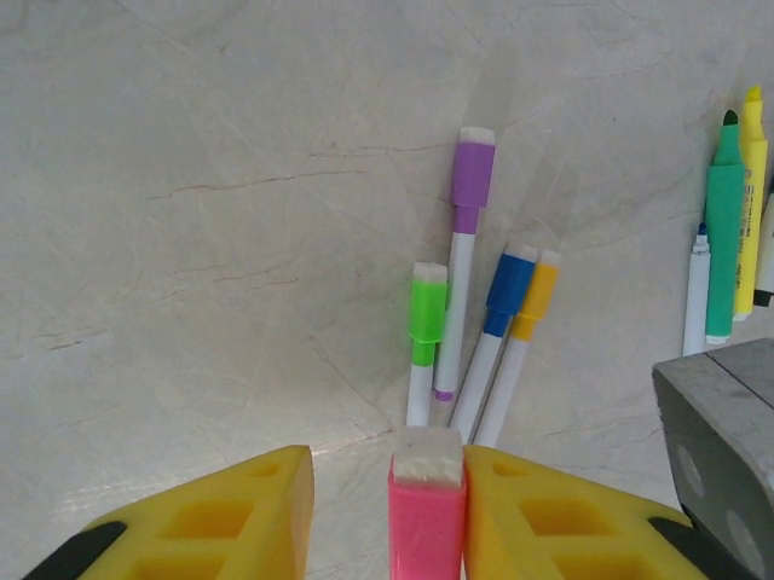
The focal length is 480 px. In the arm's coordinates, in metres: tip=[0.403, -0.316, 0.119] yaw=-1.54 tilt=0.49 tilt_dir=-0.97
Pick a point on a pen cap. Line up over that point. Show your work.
Pen cap: at (426, 508)
Where the gripper would land: (384, 471)
Offset right in the picture: about 0.001 m
Offset up in the picture: about 0.001 m
Picture right, in the arm's axes = (cos(yaw), sin(yaw)) = (cos(-1.54), sin(-1.54)) = (0.031, -1.000)
Picture up, in the arm's axes = (-sin(yaw), cos(yaw)) = (1.000, 0.031)
Move = offset right * picture right + offset up * picture up = 0.001 * (0.031, -1.000) + 0.001 * (1.000, 0.031) = (0.001, -0.001) m
Goal = tip + move = (0.403, -0.316) + (0.001, -0.001) = (0.404, -0.317) m
Distance to move = sqrt(0.001^2 + (-0.001)^2) = 0.001 m
Lined up before the move (within 0.02 m)? 0.001 < 0.02, so yes
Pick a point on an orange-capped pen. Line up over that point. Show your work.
Orange-capped pen: at (520, 351)
Where the gripper would land: (384, 471)
Offset right in the picture: about 0.106 m
Offset up in the picture: about -0.015 m, ignoring height (the point only appears above the landing spot because of the viewpoint)
Picture right, in the arm's axes = (cos(yaw), sin(yaw)) = (cos(-1.54), sin(-1.54)) = (0.031, -1.000)
Picture up, in the arm's axes = (-sin(yaw), cos(yaw)) = (1.000, 0.031)
Move = offset right * picture right + offset up * picture up = 0.106 * (0.031, -1.000) + (-0.015) * (1.000, 0.031) = (-0.012, -0.106) m
Goal = tip + move = (0.403, -0.316) + (-0.012, -0.106) = (0.391, -0.422) m
Distance to move = sqrt((-0.012)^2 + (-0.106)^2) = 0.107 m
Lined up before the move (within 0.02 m)? 0.107 >= 0.02, so no
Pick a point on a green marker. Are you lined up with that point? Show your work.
Green marker: at (723, 230)
Where the gripper would land: (384, 471)
Offset right in the picture: about 0.232 m
Offset up in the picture: about 0.036 m
Picture right, in the arm's axes = (cos(yaw), sin(yaw)) = (cos(-1.54), sin(-1.54)) = (0.031, -1.000)
Picture up, in the arm's axes = (-sin(yaw), cos(yaw)) = (1.000, 0.031)
Move = offset right * picture right + offset up * picture up = 0.232 * (0.031, -1.000) + 0.036 * (1.000, 0.031) = (0.043, -0.231) m
Goal = tip + move = (0.403, -0.316) + (0.043, -0.231) = (0.446, -0.547) m
Distance to move = sqrt(0.043^2 + (-0.231)^2) = 0.235 m
Lined up (within 0.02 m)? 0.235 >= 0.02, so no
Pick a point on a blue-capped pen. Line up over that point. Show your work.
Blue-capped pen: at (494, 344)
Where the gripper would land: (384, 471)
Offset right in the picture: about 0.091 m
Offset up in the picture: about -0.010 m, ignoring height (the point only appears above the landing spot because of the viewpoint)
Picture right, in the arm's axes = (cos(yaw), sin(yaw)) = (cos(-1.54), sin(-1.54)) = (0.031, -1.000)
Picture up, in the arm's axes = (-sin(yaw), cos(yaw)) = (1.000, 0.031)
Move = offset right * picture right + offset up * picture up = 0.091 * (0.031, -1.000) + (-0.010) * (1.000, 0.031) = (-0.007, -0.091) m
Goal = tip + move = (0.403, -0.316) + (-0.007, -0.091) = (0.396, -0.407) m
Distance to move = sqrt((-0.007)^2 + (-0.091)^2) = 0.091 m
Lined up before the move (within 0.02 m)? 0.091 >= 0.02, so no
